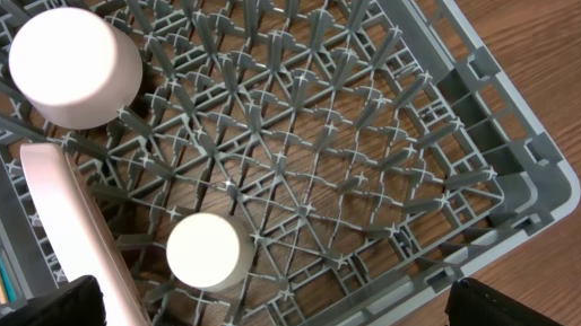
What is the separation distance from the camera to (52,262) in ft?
1.21

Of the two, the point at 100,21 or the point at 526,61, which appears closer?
the point at 100,21

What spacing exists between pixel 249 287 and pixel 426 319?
0.19 metres

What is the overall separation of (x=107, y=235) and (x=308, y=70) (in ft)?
0.93

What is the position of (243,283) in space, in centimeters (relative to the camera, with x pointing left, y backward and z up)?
(4.9, -37.8, -12.6)

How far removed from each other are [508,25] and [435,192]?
238 mm

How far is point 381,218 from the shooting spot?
401mm

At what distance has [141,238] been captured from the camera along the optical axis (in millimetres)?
376

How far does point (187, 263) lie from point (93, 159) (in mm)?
192

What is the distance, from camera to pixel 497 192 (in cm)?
40.6

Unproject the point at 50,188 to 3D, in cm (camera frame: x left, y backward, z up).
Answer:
(14.5, -21.4, -1.6)

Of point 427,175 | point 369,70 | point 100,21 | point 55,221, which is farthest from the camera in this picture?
point 369,70

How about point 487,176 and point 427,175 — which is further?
point 427,175

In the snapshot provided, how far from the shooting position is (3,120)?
0.33 meters

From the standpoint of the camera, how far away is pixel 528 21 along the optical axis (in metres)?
0.47

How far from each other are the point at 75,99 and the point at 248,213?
199mm

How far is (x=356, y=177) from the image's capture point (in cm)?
37.4

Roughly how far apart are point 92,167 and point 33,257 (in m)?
0.11

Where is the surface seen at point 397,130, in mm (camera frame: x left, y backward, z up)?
(-115, -402, 35)

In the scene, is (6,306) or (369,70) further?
(369,70)

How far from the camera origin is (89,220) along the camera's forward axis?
216 millimetres

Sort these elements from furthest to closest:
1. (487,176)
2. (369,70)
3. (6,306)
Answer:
(369,70), (487,176), (6,306)

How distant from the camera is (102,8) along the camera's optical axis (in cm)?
42.2
